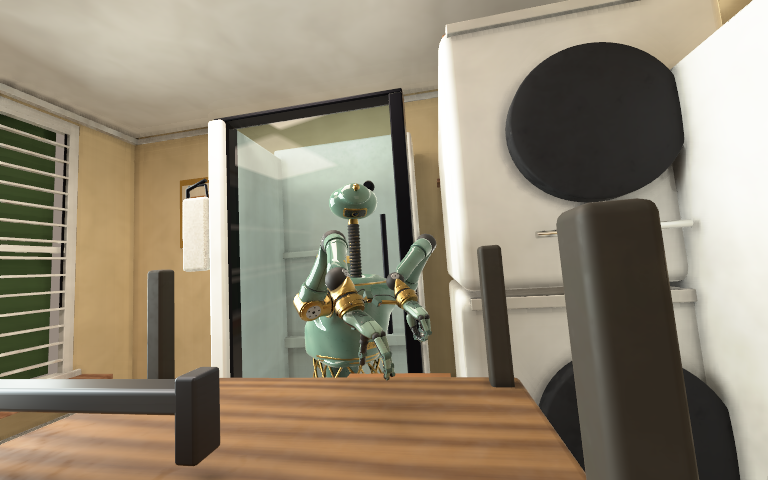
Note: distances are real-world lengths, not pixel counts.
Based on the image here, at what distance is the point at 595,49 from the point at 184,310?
3606mm

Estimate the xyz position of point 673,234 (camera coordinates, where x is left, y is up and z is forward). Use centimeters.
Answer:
(-92.1, 1.8, 95.9)

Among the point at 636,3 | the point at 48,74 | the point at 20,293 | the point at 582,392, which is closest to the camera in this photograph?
the point at 582,392

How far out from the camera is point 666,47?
3.296 ft

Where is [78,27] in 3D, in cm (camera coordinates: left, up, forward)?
(185.8, 129.3, 183.3)

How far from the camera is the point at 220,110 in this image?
2842mm

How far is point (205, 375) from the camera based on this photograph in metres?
0.42

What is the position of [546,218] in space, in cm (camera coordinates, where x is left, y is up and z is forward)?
(-55.5, 7.3, 102.9)

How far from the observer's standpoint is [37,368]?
98.04 inches

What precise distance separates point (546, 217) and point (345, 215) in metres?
0.69

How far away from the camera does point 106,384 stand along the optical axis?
453 mm

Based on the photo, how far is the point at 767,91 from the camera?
27.07 inches

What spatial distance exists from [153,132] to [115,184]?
2.138 feet

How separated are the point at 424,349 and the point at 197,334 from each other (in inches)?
88.81

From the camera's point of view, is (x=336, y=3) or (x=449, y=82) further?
(x=336, y=3)

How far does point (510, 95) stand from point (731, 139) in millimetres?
597

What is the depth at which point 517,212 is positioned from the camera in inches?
41.22

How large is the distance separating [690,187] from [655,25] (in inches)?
22.58

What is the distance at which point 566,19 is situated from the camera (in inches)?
42.08

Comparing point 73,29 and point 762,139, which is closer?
point 762,139

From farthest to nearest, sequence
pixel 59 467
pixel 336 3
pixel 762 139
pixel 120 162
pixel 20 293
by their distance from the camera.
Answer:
pixel 120 162, pixel 20 293, pixel 336 3, pixel 762 139, pixel 59 467

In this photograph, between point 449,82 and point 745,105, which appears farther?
point 449,82

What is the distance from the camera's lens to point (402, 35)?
206.6cm
